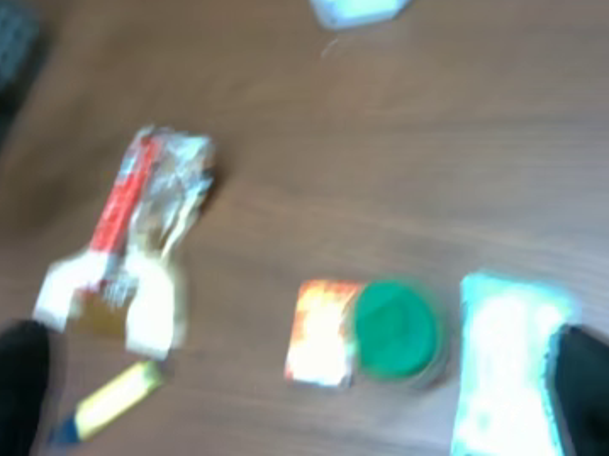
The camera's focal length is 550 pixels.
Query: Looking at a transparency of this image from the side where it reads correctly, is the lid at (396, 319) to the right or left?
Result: right
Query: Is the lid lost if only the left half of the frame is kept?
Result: yes
